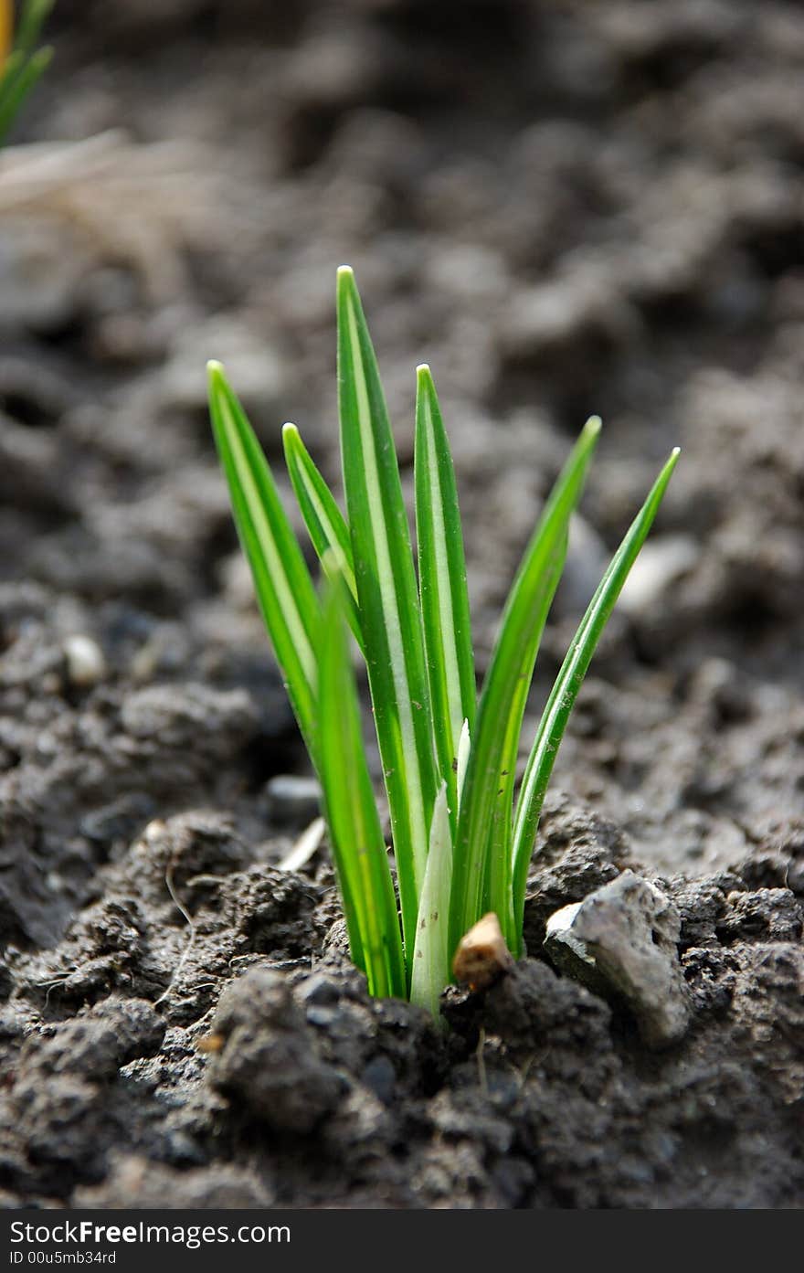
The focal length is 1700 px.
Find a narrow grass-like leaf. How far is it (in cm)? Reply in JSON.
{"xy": [388, 602], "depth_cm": 20.4}
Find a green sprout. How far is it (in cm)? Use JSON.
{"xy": [412, 663], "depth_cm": 20.4}
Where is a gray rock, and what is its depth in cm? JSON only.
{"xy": [626, 952], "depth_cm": 20.4}
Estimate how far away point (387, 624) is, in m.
0.204
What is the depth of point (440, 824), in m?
0.200
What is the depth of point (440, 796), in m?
0.201
